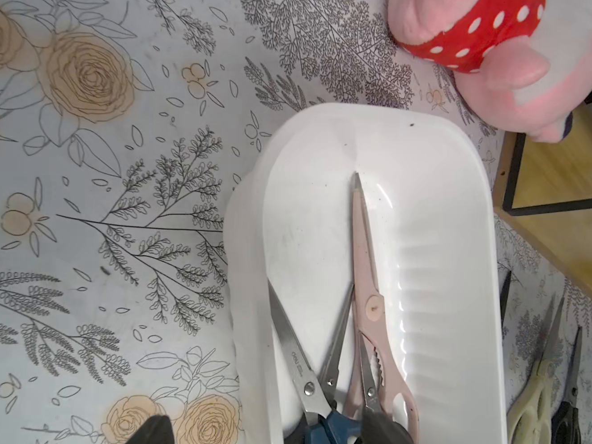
The approach-axis offset between the TCP and the pink scissors @ 371,327 is 4.1 in.
In the left-right direction, the pink scissors @ 371,327 is displaced from the claw by 3.0 in to the right.
